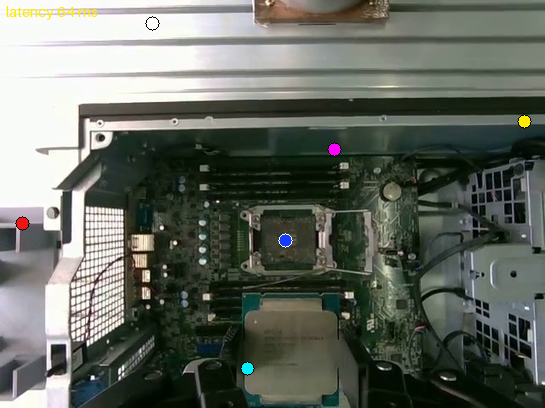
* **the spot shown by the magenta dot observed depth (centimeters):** 34.1
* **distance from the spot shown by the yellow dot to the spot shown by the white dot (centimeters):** 39.3
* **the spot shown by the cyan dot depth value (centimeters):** 15.3
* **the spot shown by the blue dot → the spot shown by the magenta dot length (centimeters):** 10.9
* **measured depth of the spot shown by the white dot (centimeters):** 39.8
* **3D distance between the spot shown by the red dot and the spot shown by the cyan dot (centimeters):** 32.4
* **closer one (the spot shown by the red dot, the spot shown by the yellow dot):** spot shown by the yellow dot
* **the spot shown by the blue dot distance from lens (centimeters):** 36.6
